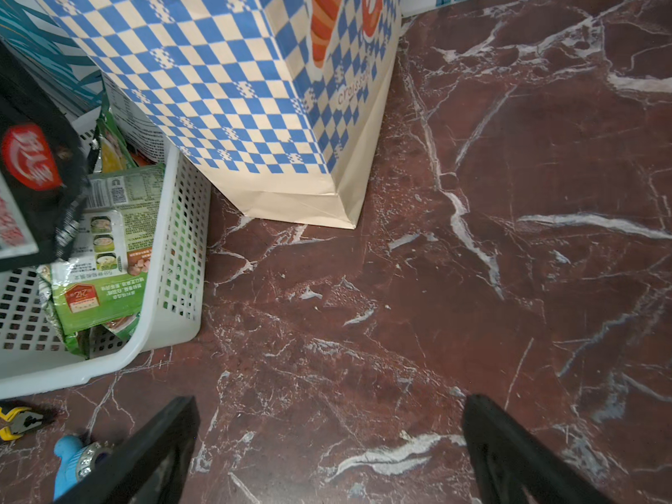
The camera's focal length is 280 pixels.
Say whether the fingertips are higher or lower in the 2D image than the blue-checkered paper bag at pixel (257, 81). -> lower
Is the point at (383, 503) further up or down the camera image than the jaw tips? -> down
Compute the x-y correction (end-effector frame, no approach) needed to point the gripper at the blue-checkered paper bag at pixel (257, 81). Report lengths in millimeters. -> 44 mm to the left / 95 mm up
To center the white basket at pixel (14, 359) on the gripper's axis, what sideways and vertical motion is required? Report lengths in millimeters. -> 368 mm to the left / 168 mm down
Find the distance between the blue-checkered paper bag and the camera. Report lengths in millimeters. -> 171 mm
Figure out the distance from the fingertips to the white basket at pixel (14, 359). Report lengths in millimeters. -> 440 mm
